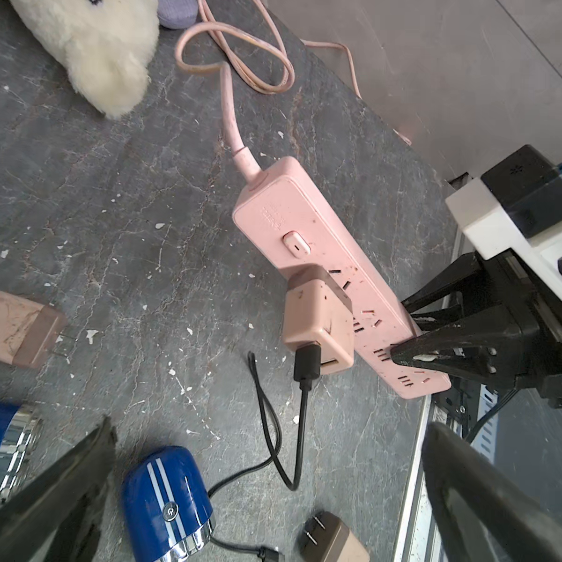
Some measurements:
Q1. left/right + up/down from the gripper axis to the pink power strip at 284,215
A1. 0.9 cm right / 3.6 cm up

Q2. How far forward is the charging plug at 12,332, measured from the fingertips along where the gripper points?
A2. about 11.2 cm

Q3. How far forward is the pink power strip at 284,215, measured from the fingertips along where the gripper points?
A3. about 10.0 cm

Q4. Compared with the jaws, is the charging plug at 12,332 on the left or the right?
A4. left

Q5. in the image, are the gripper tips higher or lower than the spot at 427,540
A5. higher

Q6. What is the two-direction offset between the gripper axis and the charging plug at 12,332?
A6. 17.6 cm left / 4.6 cm down

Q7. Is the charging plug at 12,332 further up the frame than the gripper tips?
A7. yes

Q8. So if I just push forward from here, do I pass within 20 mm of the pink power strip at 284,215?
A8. no

